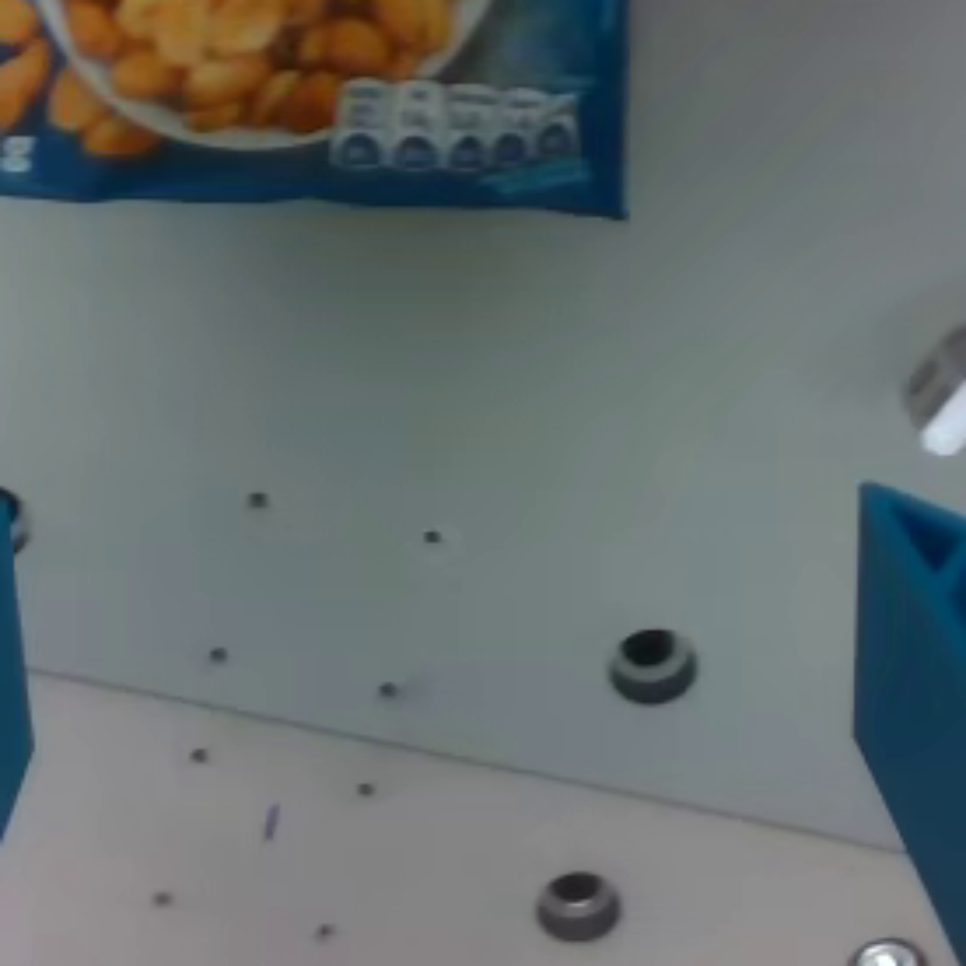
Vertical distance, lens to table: 39 centimetres.
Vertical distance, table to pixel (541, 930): 0 centimetres.
